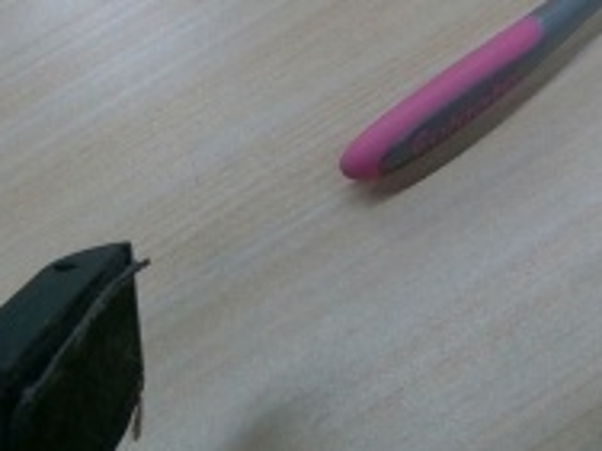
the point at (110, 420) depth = 0.087 m.
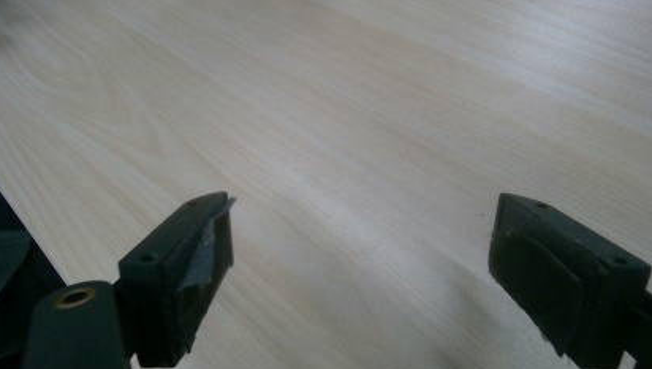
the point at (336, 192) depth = 0.146 m.
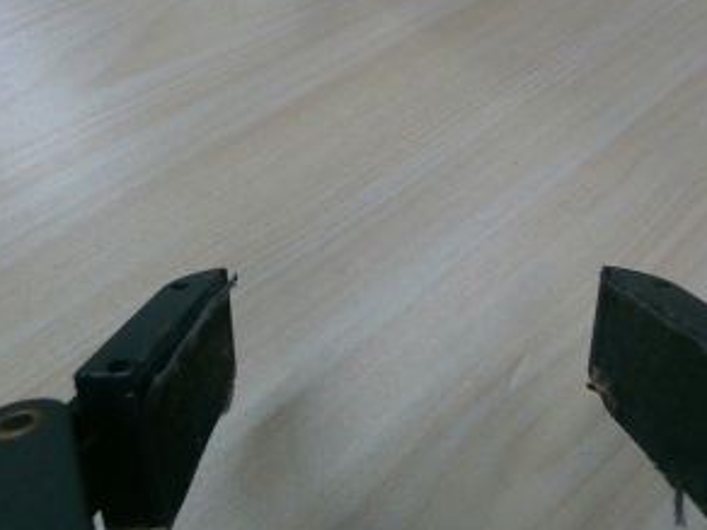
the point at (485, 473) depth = 0.112 m.
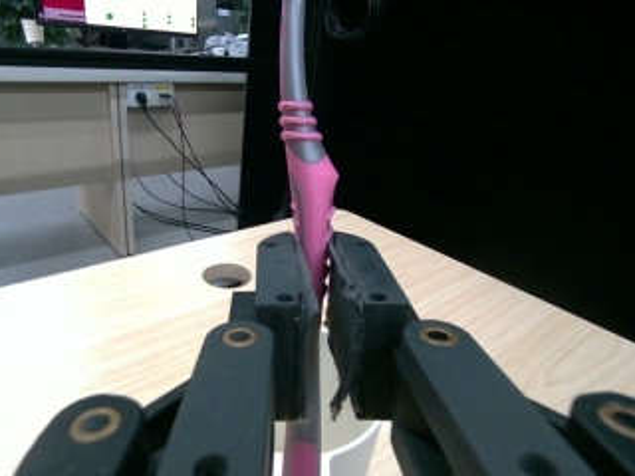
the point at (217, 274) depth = 0.451 m.
